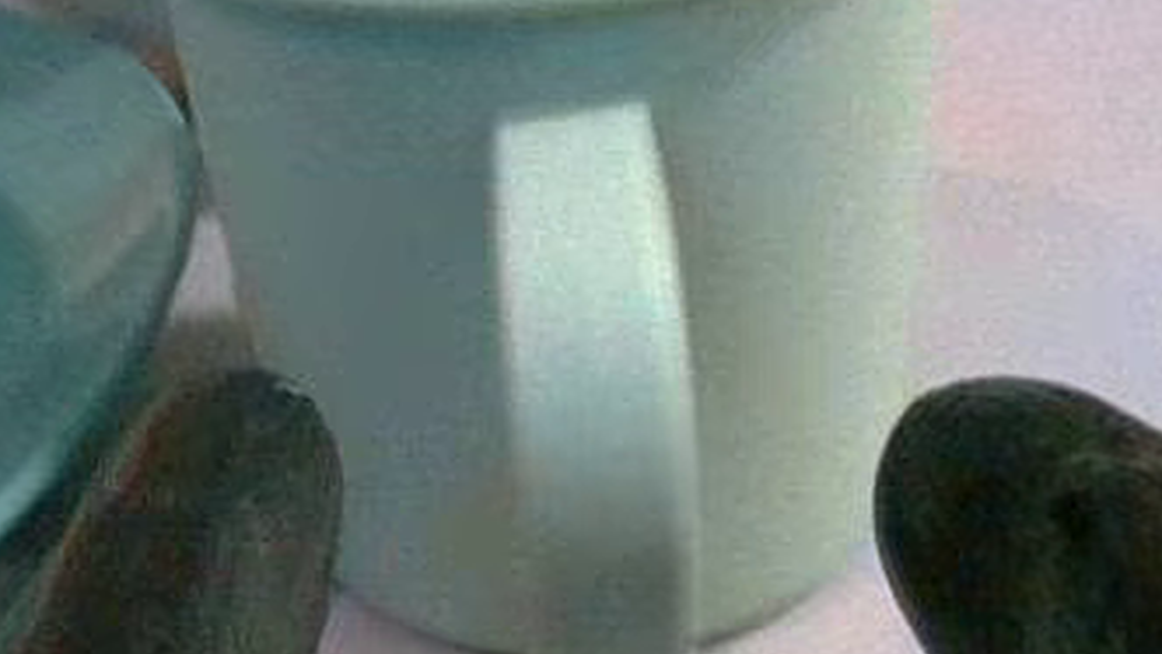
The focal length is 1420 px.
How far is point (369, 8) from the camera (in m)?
0.114
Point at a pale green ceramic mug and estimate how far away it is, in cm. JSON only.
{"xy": [554, 40], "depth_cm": 11.2}
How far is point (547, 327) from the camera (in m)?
0.093
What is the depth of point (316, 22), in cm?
11.8
